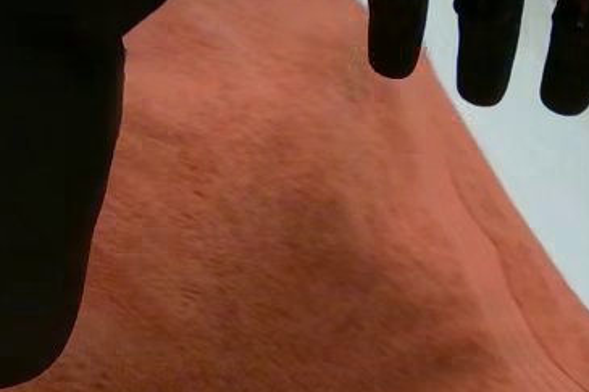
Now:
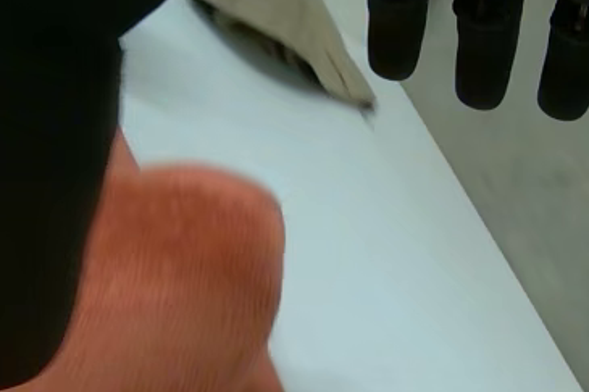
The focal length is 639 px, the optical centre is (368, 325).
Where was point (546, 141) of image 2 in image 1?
out of view
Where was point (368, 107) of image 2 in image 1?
out of view
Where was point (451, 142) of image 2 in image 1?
out of view
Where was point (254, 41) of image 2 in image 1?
out of view
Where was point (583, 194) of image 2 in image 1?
out of view
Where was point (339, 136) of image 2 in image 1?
out of view
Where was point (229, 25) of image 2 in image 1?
out of view
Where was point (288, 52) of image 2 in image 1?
out of view
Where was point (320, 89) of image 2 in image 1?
out of view
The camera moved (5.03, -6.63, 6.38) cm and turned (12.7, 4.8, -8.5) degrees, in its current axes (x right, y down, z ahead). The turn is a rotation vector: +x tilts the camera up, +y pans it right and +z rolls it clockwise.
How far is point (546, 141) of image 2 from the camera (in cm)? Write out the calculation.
Same point in image 1: out of view, so can't triangulate
Estimated depth ~ 71.6 cm
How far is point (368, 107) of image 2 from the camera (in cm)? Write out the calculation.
Same point in image 1: out of view, so can't triangulate
Estimated depth ~ 68.5 cm
